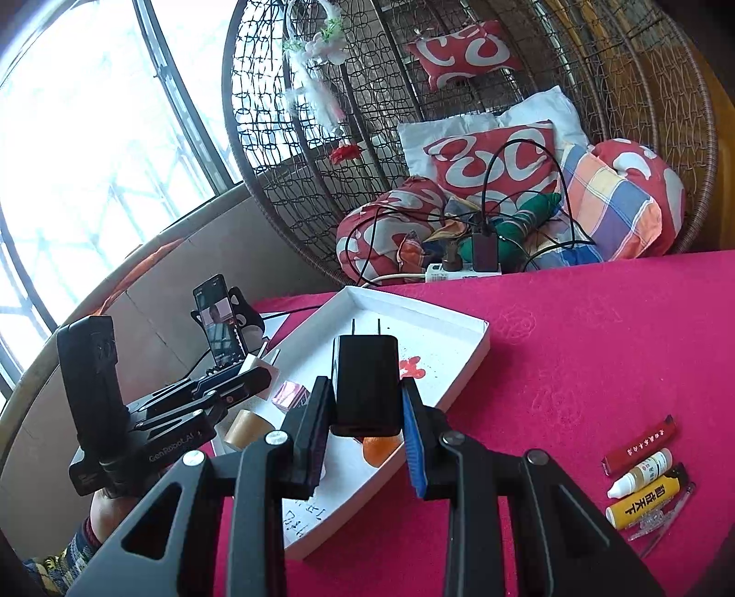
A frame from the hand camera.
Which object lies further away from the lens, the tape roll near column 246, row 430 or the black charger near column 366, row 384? tape roll
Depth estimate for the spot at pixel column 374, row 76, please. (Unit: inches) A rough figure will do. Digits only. 26
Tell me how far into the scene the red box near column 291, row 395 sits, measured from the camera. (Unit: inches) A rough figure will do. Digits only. 11
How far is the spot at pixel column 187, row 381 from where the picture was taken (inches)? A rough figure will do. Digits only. 8
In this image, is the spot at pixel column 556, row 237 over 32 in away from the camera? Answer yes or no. no
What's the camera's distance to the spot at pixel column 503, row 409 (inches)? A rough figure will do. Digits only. 9
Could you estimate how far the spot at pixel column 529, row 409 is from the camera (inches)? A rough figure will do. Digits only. 8
